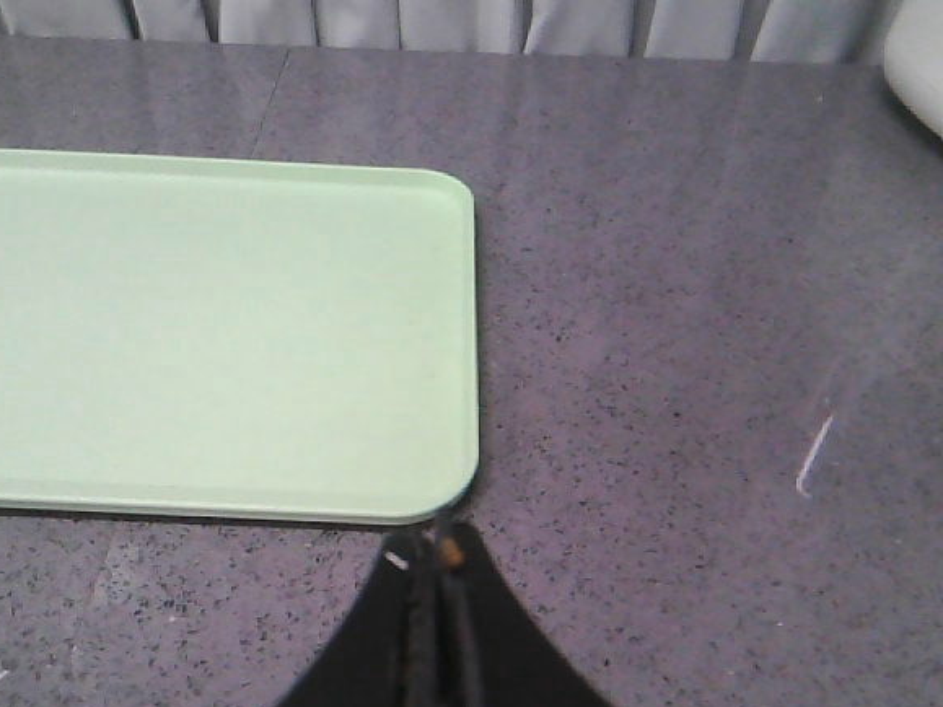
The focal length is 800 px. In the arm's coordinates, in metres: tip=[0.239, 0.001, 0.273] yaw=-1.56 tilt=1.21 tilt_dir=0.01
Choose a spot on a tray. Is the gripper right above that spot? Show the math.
Tray: pixel (140, 334)
Where the gripper would land: below the image
Gap right in the image ≈ -0.139 m
Gap up in the image ≈ 0.241 m
Image right, in the arm's axes = (cos(yaw), sin(yaw)) = (cos(-1.56), sin(-1.56)) = (0.011, -1.000)
Image up, in the arm's axes = (-sin(yaw), cos(yaw)) = (1.000, 0.011)
Move = gap right × image right + gap up × image up = -0.139 × (0.011, -1.000) + 0.241 × (1.000, 0.011) = (0.239, 0.142) m
Target = tip + move = (0.239, 0.001) + (0.239, 0.142) = (0.478, 0.143) m
Distance to move = √(0.239² + 0.142²) = 0.278 m
Lined up (within 0.02 m)? 0.278 ≥ 0.02, so no
